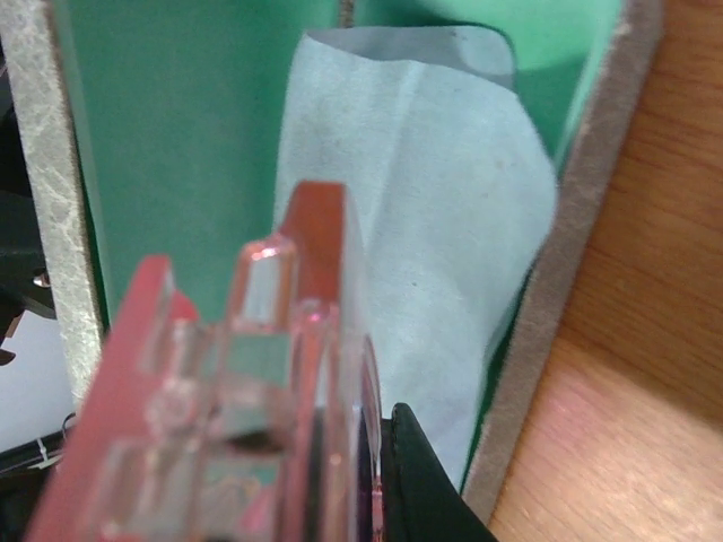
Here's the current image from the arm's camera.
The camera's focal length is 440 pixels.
Point (694, 294) closer than the light blue-grey cloth at (417, 203)? (yes/no)
Answer: yes
Estimate how far from the lens point (508, 190) is. Answer in cm.
Answer: 9.2
Point (586, 395) — depth (cm)?
Answer: 9.6
